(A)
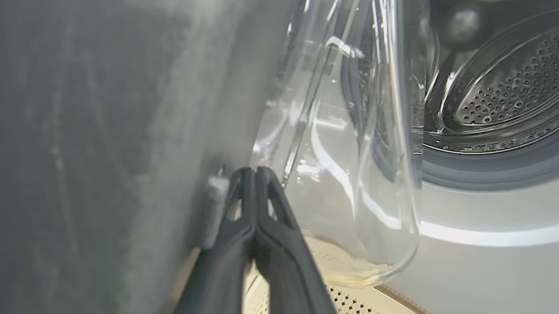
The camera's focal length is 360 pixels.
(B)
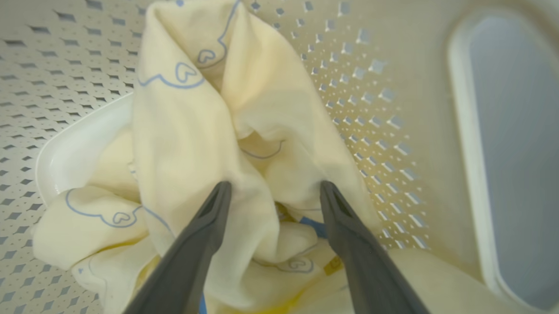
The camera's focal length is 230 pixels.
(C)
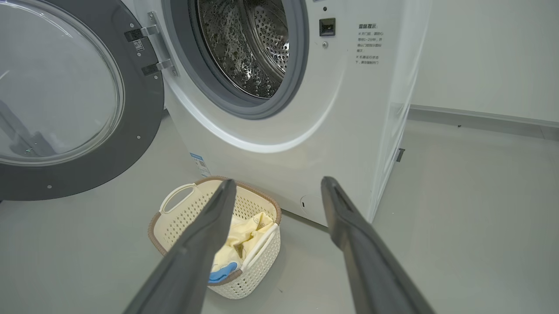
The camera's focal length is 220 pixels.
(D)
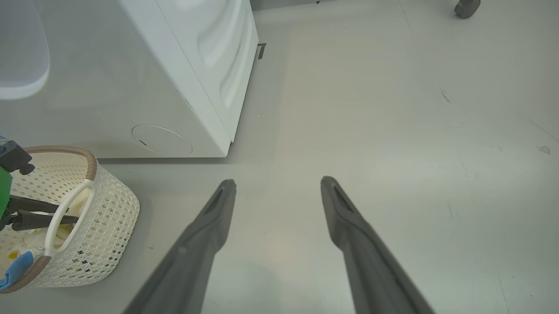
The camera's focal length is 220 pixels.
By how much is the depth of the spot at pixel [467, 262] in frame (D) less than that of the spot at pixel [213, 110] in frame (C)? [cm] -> 25 centimetres.
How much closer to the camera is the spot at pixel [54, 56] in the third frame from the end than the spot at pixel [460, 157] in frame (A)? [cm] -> 39 centimetres.
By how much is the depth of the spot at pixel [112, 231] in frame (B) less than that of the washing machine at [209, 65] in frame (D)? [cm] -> 22 centimetres.
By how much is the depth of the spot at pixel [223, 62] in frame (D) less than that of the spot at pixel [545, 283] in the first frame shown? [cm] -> 9 centimetres.
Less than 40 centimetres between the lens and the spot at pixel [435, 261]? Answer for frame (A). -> No.
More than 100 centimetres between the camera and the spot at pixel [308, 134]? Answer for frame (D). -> No.
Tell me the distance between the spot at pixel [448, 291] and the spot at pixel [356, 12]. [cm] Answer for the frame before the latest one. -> ~53 centimetres.
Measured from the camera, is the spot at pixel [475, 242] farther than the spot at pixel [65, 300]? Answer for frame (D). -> No.
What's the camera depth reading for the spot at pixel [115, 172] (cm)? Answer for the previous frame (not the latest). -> ~51 centimetres.
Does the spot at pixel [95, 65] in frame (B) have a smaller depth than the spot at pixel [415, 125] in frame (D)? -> Yes.
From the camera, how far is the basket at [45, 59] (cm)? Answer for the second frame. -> ~11 centimetres.
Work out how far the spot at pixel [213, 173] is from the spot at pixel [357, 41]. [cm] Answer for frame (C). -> ~60 centimetres.
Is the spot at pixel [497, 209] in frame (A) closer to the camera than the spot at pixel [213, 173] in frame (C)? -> Yes.
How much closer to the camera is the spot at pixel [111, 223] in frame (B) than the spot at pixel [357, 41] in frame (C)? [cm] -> 12 centimetres.
